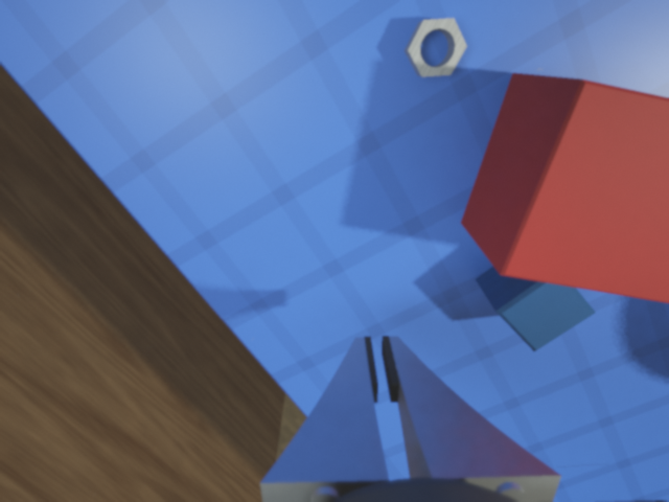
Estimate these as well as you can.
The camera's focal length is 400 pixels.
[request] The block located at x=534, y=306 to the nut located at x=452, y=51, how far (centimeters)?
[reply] 9.3 cm.
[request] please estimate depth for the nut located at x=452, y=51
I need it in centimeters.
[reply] 13.0 cm.
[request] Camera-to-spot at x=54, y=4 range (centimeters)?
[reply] 12.9 cm.
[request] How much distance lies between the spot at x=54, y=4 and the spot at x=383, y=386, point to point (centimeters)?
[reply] 19.7 cm.
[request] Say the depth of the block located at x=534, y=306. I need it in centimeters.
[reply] 14.8 cm.
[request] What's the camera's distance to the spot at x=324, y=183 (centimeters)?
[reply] 15.5 cm.
